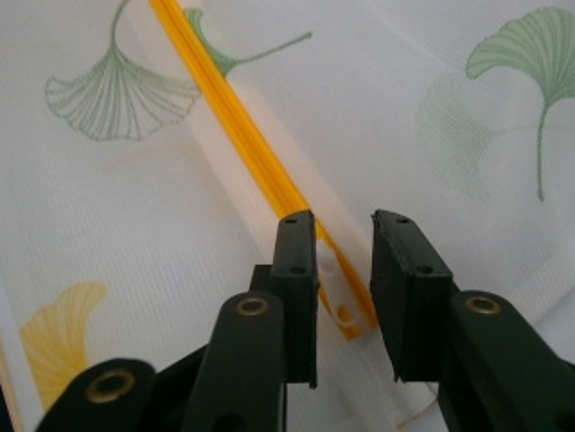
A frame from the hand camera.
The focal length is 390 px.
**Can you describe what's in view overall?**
A black two-fingered gripper is reaching toward the end of a yellow-orange strip that runs diagonally up the frame. The surface underneath is whitish and printed with green and yellow ginkgo leaves.

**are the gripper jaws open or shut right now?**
Open

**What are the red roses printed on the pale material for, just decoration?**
There are no red roses on it; the print is green and yellow ginkgo leaves.

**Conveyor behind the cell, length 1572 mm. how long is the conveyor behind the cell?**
1572 mm

**Who's farther from the camera here, the orange zip strip at (227, 117) or point (365, 303)?**
the orange zip strip at (227, 117)

